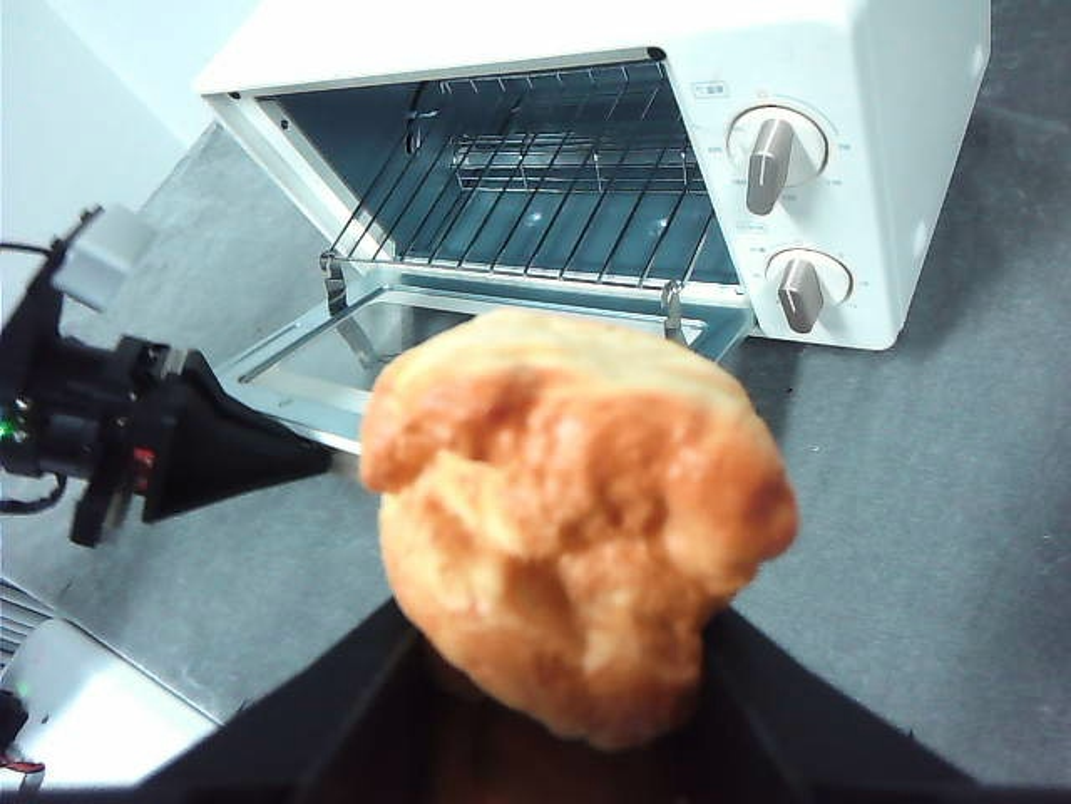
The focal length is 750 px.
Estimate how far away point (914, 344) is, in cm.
37.7
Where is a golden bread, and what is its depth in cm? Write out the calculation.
Position in the image: (569, 518)
Edge pixels: (375, 385), (721, 606)
Size in pixels = sqrt((721 - 375)**2 + (606 - 385)**2) = 411 px
Real size ~ 4.6 cm
Distance from the camera = focal length * real size / size in pixels = 750 * 4.6 / 411 = 8.4 cm
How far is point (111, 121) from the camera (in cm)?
138.7
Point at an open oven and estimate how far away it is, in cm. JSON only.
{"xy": [869, 101], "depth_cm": 25.1}
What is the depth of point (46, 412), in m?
0.36
